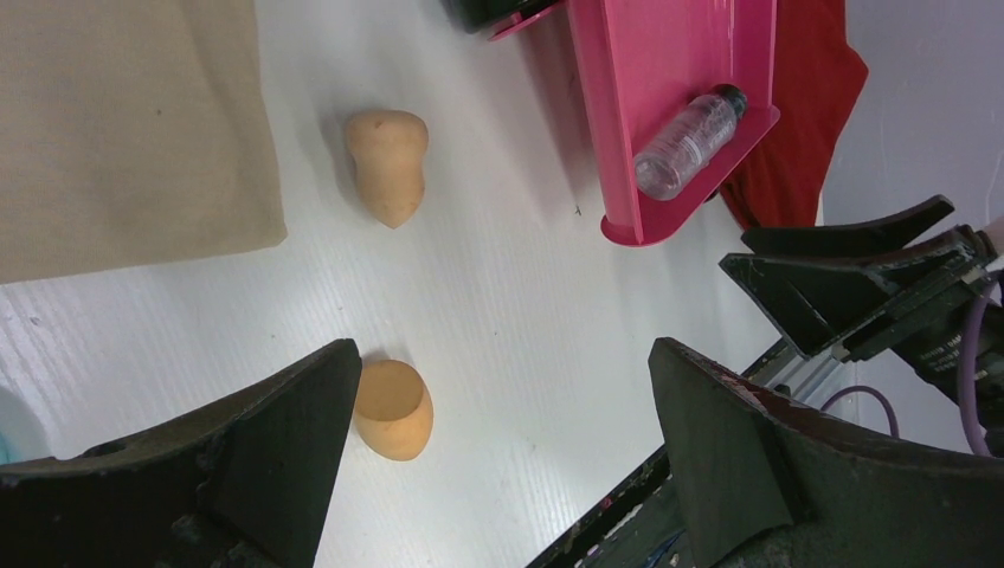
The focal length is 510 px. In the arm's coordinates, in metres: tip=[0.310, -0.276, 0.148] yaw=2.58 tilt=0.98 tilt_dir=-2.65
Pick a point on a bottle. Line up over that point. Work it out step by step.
Bottle: pixel (674, 156)
Spot straight below the gripper: (343, 306)
Offset right in the image ≈ 0.172 m
Offset up in the image ≈ 0.081 m
Image right, in the arm's axes = (cos(yaw), sin(yaw)) = (cos(2.58), sin(2.58)) = (-0.846, 0.533)
Image up, in the arm's axes = (-sin(yaw), cos(yaw)) = (-0.533, -0.846)
Move = offset right × image right + offset up × image up = 0.172 × (-0.846, 0.533) + 0.081 × (-0.533, -0.846) = (-0.189, 0.023) m
Goal = tip + move = (0.310, -0.276) + (-0.189, 0.023) = (0.121, -0.253) m
Length of the move = √((-0.189)² + 0.023²) = 0.190 m
Lined up already (within 0.02 m)? 0.190 ≥ 0.02, so no
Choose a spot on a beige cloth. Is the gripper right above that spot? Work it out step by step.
Beige cloth: pixel (141, 172)
Spot straight below the gripper: (343, 306)
Offset right in the image ≈ -0.082 m
Offset up in the image ≈ 0.058 m
Image right, in the arm's axes = (cos(yaw), sin(yaw)) = (cos(2.58), sin(2.58)) = (-0.846, 0.533)
Image up, in the arm's axes = (-sin(yaw), cos(yaw)) = (-0.533, -0.846)
Move = offset right × image right + offset up × image up = -0.082 × (-0.846, 0.533) + 0.058 × (-0.533, -0.846) = (0.038, -0.093) m
Goal = tip + move = (0.310, -0.276) + (0.038, -0.093) = (0.348, -0.369) m
Length of the move = √(0.038² + (-0.093)²) = 0.100 m
Lined up (within 0.02 m)? 0.100 ≥ 0.02, so no
